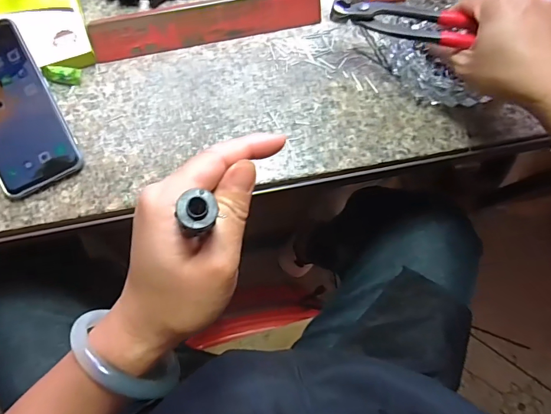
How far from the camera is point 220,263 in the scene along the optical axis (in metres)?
0.189

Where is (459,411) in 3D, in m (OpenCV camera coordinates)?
(0.131, 0.148, 0.311)

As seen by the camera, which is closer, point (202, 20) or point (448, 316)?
point (202, 20)

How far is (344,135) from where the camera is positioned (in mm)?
385

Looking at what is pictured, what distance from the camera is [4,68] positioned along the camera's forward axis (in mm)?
329

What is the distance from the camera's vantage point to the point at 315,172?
373 millimetres

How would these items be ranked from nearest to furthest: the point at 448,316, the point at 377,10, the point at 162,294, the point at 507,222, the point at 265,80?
the point at 162,294, the point at 377,10, the point at 265,80, the point at 448,316, the point at 507,222

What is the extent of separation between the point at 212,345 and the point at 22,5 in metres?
0.513

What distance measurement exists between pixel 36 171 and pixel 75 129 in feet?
0.178

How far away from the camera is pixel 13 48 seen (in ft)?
1.085

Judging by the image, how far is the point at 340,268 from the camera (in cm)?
62.9

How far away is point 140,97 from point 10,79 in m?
0.117

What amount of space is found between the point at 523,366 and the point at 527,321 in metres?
0.132

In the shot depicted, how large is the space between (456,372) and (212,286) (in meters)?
0.425

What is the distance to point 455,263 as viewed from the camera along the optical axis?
509mm

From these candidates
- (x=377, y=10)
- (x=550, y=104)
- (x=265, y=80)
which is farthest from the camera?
(x=265, y=80)

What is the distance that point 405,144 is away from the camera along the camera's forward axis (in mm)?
391

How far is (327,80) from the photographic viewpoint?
396 mm

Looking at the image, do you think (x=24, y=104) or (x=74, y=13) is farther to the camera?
(x=74, y=13)

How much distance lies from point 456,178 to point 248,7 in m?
0.916

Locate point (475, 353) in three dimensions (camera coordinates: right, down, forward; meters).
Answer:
(0.562, 0.418, 1.227)

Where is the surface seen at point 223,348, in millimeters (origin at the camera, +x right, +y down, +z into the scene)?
(-84, 214, 600)

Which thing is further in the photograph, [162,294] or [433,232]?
[433,232]
